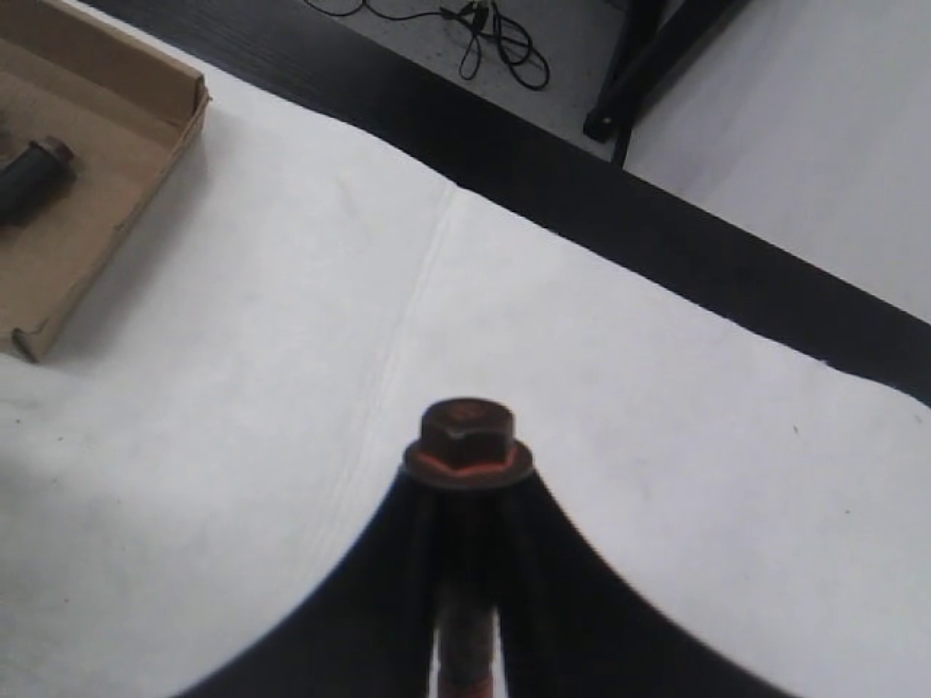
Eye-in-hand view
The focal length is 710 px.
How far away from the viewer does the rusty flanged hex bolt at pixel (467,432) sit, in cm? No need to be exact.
It's roughly 11 cm from the lens.
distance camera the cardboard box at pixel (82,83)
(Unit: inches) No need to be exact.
Roughly 14 in.
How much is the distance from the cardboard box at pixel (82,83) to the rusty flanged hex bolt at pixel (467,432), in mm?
About 352 mm, straight-line.
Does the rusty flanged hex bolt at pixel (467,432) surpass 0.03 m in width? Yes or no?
no
